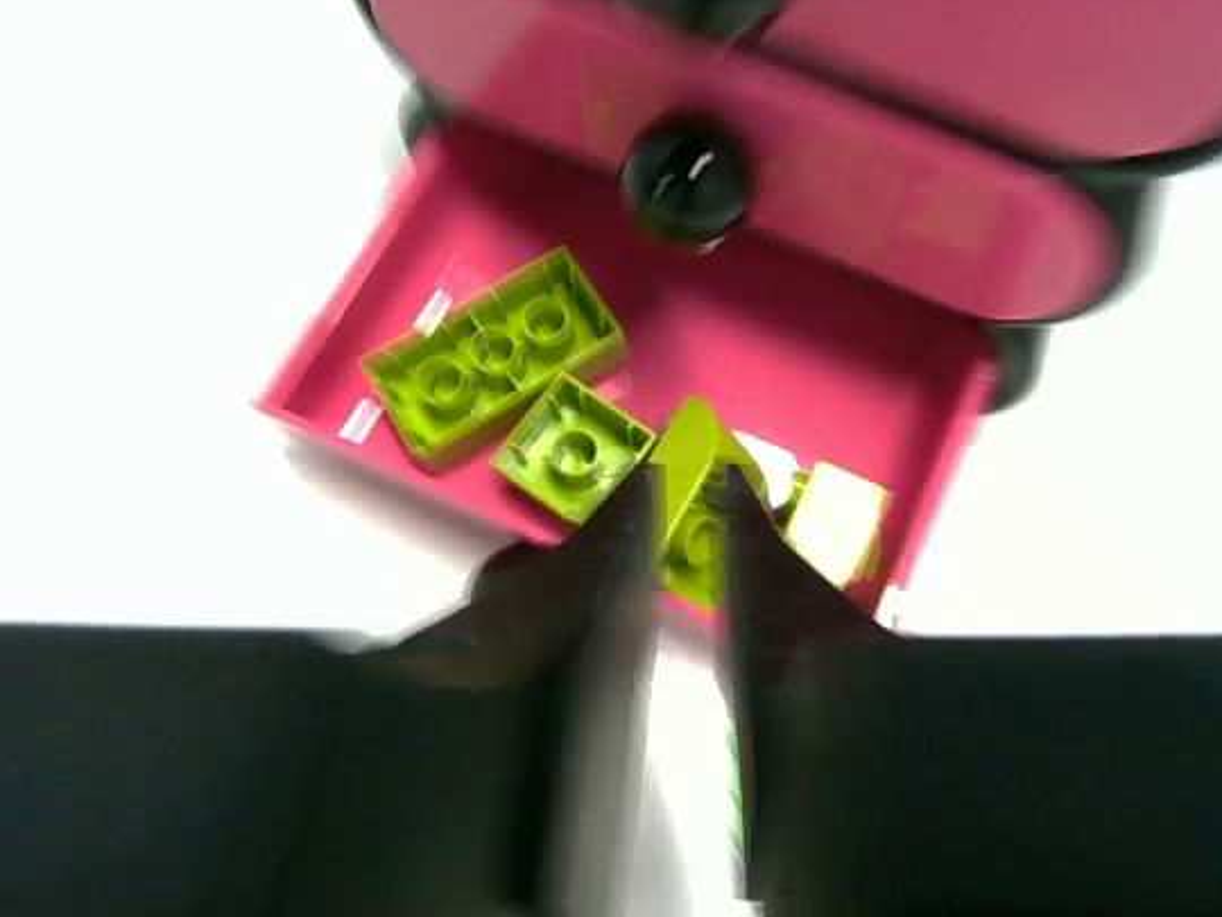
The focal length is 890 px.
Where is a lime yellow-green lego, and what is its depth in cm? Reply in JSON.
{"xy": [455, 383], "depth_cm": 24.6}
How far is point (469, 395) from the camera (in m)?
0.240
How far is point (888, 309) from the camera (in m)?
0.275
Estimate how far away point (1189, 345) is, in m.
0.299
